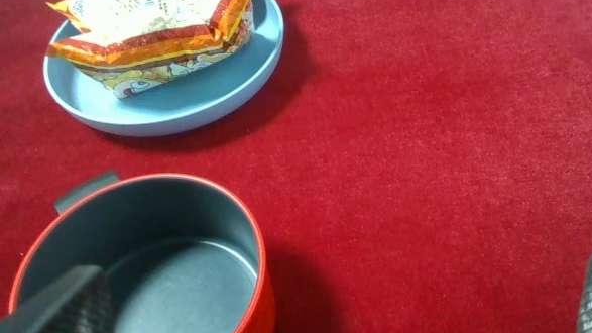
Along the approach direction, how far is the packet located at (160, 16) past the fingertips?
39.2 centimeters.

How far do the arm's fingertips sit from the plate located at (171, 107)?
43.9 centimeters.

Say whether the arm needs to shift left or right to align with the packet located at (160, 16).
Left.

